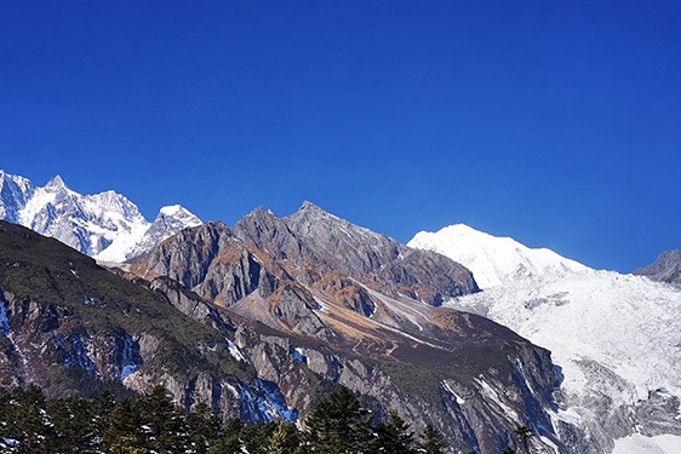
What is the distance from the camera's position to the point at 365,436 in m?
43.9

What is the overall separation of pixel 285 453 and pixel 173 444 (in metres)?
26.8

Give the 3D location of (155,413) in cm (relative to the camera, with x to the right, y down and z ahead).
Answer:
(-1283, 1298, 4903)

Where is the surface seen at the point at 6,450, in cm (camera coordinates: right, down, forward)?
(-2300, 1547, 4808)

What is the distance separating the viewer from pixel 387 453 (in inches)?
1763

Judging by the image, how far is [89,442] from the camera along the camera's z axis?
5550 cm

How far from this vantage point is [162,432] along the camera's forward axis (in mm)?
47090

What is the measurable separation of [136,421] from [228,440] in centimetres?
787

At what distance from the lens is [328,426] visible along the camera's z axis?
43.4m

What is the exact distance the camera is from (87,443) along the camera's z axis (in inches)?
2158

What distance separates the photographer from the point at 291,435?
121 ft

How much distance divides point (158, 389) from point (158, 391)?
202 centimetres

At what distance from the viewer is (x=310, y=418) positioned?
46.6 metres

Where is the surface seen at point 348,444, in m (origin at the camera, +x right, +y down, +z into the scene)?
(0.44, 12.55, 41.07)

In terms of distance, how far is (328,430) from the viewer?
4330 centimetres
